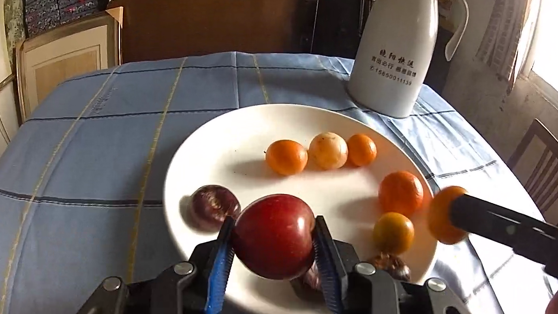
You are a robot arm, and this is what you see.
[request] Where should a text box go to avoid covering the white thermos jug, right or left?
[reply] left
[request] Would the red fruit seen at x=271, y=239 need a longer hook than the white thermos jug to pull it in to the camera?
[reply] no
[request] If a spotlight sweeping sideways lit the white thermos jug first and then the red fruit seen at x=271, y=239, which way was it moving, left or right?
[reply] left
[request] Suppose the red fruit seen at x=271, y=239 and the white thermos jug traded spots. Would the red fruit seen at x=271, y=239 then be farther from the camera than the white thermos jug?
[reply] yes
